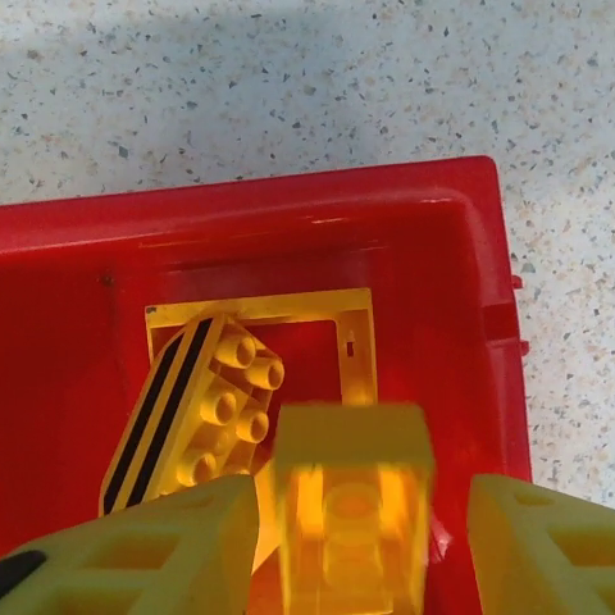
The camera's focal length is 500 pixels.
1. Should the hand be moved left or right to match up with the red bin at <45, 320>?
left
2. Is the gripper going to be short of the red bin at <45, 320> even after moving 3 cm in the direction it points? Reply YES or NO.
YES
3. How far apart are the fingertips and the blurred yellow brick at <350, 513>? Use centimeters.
0.5
